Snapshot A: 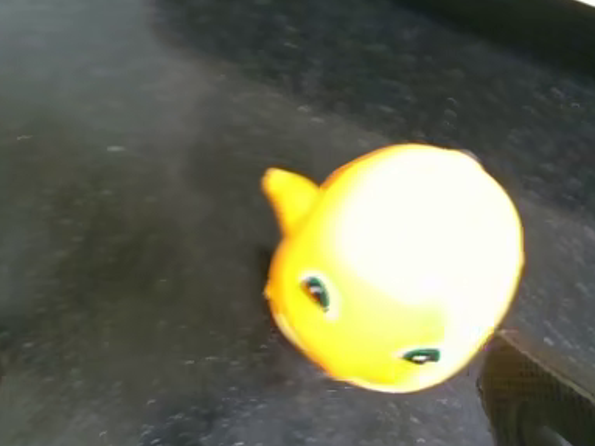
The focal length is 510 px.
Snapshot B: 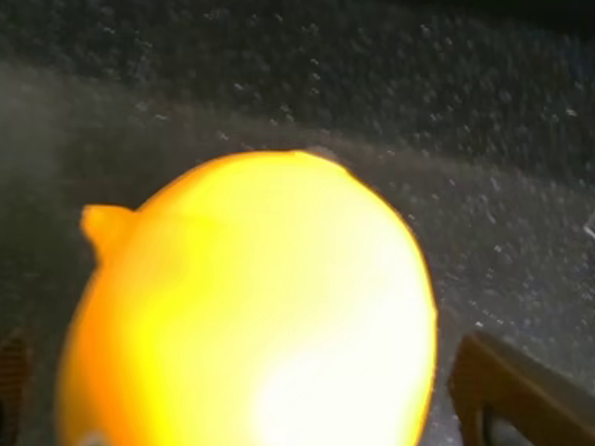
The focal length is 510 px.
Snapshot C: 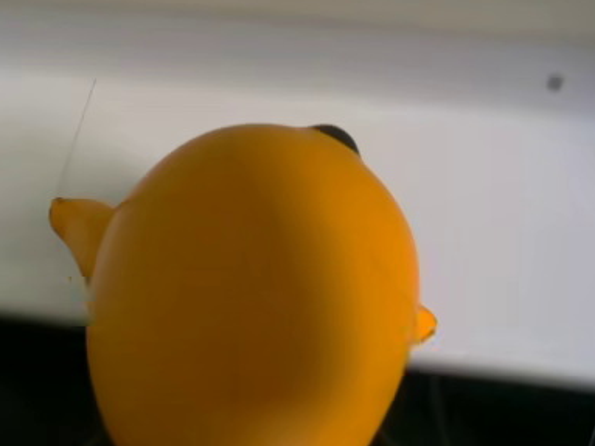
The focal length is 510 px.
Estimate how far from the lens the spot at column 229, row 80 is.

roughly 273 mm

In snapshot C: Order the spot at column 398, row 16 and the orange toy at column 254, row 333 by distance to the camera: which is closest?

the orange toy at column 254, row 333

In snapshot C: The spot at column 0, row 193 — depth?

roughly 222 mm

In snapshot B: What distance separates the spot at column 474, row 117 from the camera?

roughly 253 mm

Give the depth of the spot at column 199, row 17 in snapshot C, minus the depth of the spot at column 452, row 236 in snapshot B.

64 mm

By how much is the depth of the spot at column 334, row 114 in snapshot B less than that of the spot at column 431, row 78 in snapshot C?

48 mm

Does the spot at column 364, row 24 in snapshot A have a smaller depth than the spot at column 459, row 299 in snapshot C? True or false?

false

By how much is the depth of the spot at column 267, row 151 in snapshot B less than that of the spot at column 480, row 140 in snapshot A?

76 mm

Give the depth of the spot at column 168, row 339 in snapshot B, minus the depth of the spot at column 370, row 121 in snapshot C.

-203 mm

